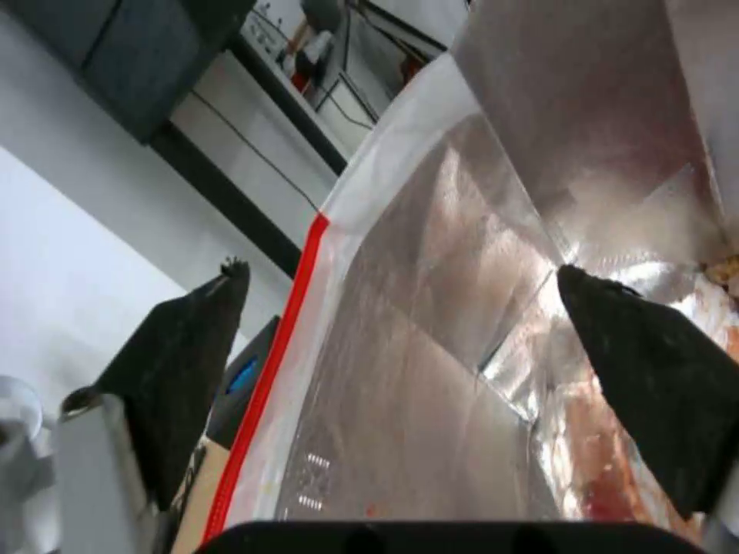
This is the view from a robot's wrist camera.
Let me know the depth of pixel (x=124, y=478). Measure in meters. about 0.063 m
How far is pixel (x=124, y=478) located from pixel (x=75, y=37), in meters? about 0.774 m
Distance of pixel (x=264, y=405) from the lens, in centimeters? about 16.8 cm
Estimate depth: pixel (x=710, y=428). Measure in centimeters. about 6.9 cm
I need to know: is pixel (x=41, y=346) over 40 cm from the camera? yes
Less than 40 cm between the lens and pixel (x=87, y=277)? no
